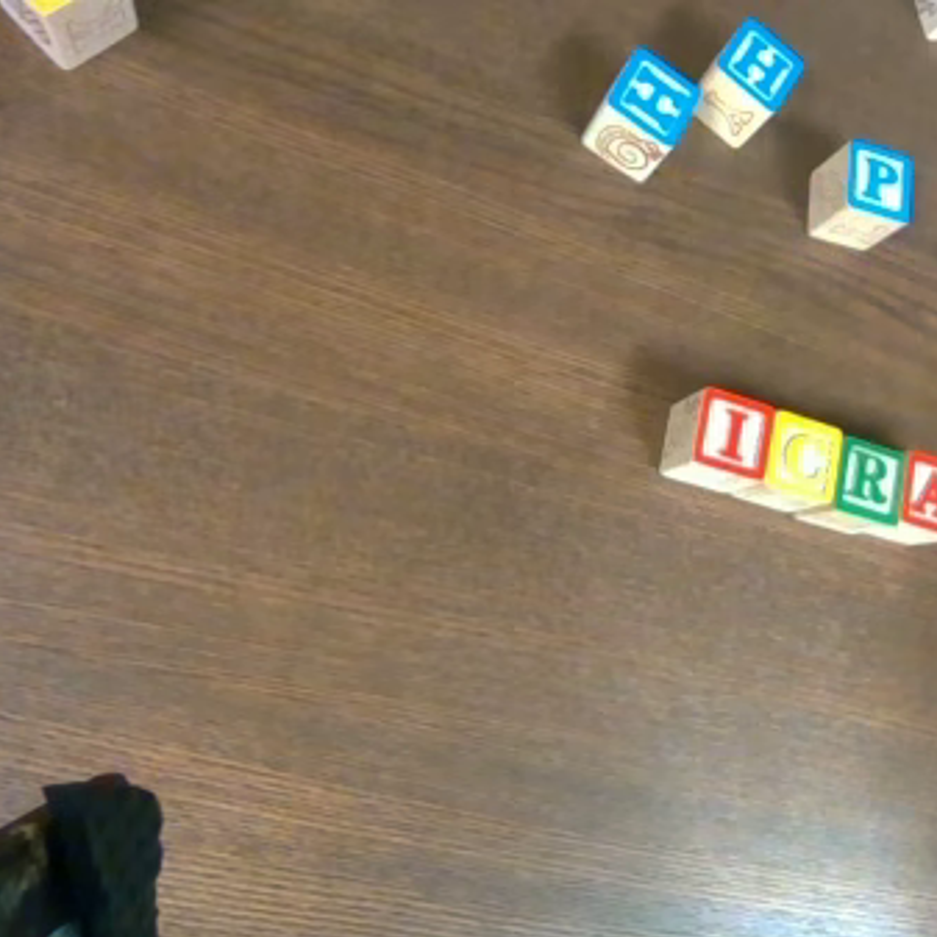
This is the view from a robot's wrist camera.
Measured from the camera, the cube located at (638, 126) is 0.334 m away.
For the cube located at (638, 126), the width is 0.030 m.
